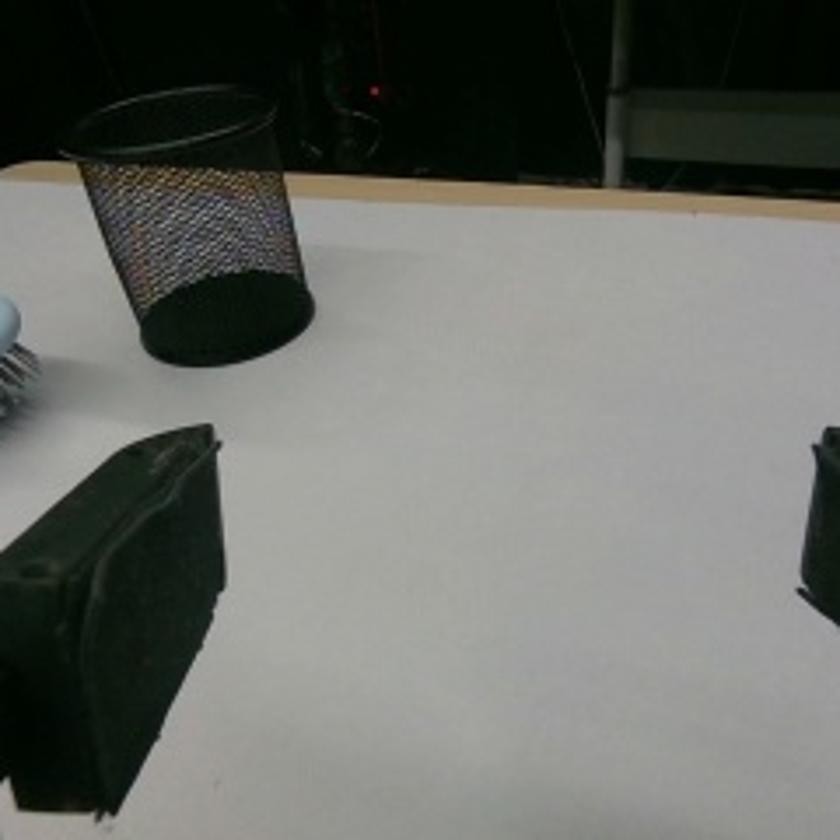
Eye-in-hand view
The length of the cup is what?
Approximately 12.7cm.
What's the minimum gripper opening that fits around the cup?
I'd say 7.6cm.
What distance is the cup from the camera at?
About 27.9cm.
